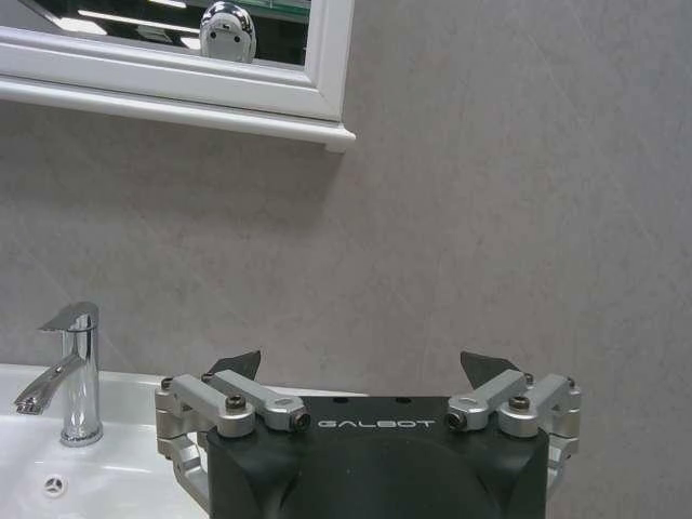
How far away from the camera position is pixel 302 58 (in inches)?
19.76

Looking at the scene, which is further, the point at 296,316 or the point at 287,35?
the point at 296,316

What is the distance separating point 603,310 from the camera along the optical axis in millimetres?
684

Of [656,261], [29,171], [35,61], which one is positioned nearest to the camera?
[35,61]

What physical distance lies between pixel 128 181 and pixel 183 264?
0.138 meters

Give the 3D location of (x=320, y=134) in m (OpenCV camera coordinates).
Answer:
(-0.020, -0.149, 0.491)

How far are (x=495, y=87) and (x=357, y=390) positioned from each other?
0.507 m

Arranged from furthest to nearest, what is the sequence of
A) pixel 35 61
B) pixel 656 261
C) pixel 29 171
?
pixel 656 261 → pixel 29 171 → pixel 35 61

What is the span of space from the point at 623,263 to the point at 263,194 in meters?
0.583

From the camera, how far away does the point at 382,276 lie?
64.0 cm

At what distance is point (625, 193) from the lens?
653 millimetres

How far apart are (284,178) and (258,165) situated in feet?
0.133

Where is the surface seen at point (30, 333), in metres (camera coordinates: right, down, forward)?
(-0.452, 0.106, 0.614)

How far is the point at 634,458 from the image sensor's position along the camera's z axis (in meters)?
0.735

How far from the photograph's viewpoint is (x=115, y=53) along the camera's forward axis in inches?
18.03

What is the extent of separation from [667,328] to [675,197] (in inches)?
8.65

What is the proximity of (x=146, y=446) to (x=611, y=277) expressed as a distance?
2.475 feet

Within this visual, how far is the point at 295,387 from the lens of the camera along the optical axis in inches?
26.11

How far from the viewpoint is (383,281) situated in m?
0.642

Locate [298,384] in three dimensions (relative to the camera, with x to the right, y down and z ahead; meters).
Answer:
(-0.061, 0.192, 0.659)

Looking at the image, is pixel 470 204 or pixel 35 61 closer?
pixel 35 61

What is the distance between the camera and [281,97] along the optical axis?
1.571 feet

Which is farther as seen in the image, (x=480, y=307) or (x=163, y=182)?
(x=480, y=307)
